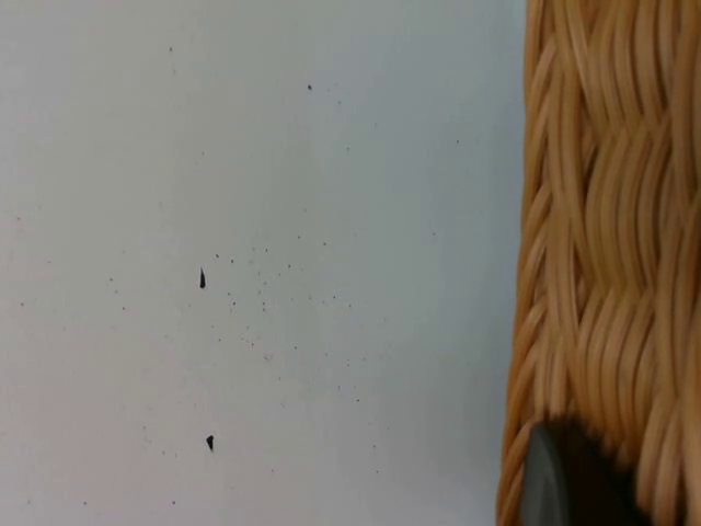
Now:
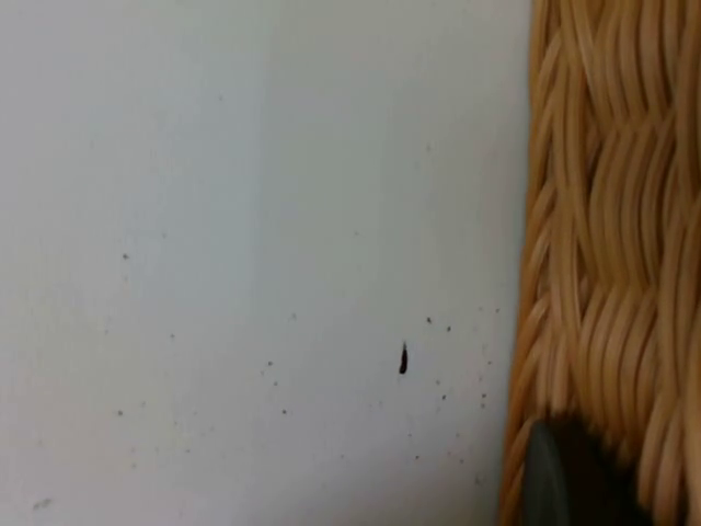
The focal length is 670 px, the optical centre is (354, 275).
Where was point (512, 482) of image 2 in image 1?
on the gripper
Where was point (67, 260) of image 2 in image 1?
out of view
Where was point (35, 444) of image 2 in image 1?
out of view
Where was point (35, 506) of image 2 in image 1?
out of view
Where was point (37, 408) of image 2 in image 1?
out of view
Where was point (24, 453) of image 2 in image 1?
out of view
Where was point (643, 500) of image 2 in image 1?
on the gripper
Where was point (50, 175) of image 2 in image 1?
out of view
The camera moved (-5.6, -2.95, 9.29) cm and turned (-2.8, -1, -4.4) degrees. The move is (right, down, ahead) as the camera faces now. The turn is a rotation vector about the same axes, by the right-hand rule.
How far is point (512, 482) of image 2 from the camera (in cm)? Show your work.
Match in image 1: it moves with the camera, so can't triangulate
Estimated depth ≈ 12.4 cm
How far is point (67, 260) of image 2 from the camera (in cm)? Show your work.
Match in image 1: out of view, so can't triangulate
Estimated depth ≈ 9.4 cm
